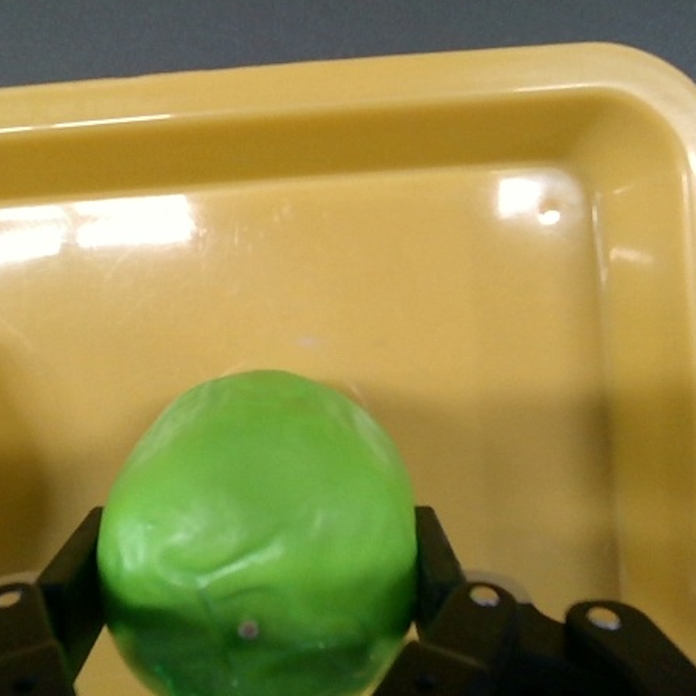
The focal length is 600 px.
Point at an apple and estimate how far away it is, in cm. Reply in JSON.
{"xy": [257, 529], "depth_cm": 11.2}
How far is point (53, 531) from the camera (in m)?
0.189
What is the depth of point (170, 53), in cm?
19.0
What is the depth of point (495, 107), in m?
0.160
